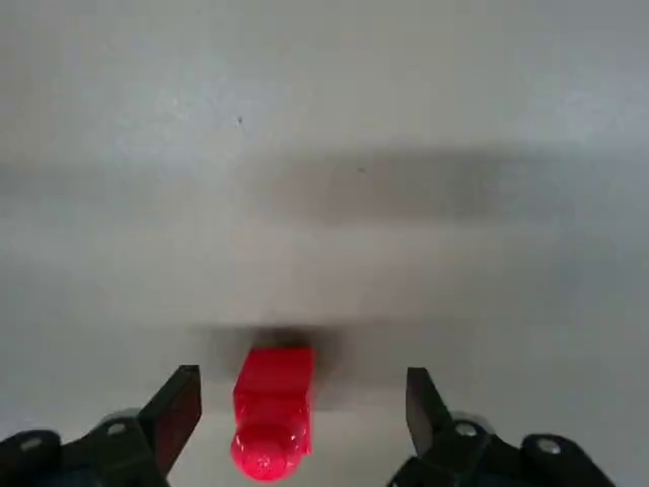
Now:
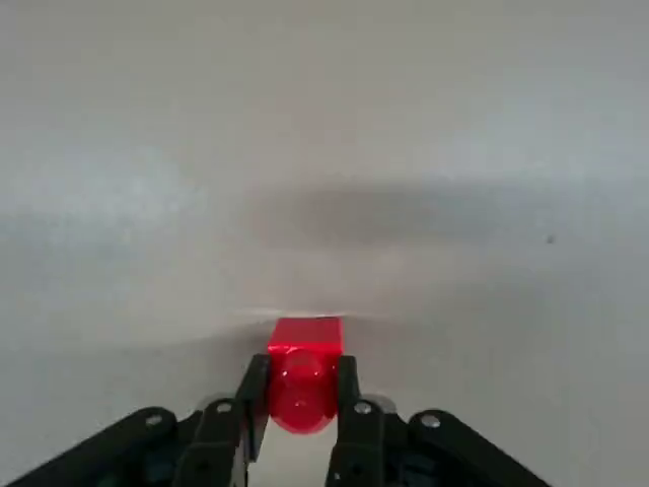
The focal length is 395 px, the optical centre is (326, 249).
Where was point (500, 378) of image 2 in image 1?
out of view
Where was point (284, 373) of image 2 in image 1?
moved
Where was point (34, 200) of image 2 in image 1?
out of view
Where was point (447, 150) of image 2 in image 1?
out of view
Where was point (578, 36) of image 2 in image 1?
out of view
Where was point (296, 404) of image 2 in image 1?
moved
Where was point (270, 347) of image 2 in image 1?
moved
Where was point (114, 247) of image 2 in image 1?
out of view
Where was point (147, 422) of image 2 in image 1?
on the gripper
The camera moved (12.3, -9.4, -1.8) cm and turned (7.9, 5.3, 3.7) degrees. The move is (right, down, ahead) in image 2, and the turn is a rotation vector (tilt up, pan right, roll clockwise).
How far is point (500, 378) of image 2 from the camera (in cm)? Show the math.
Same point in image 1: out of view, so can't triangulate
Depth ≈ 20.7 cm
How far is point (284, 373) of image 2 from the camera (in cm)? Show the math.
Same point in image 1: it moved, so can't triangulate
Depth ≈ 14.2 cm
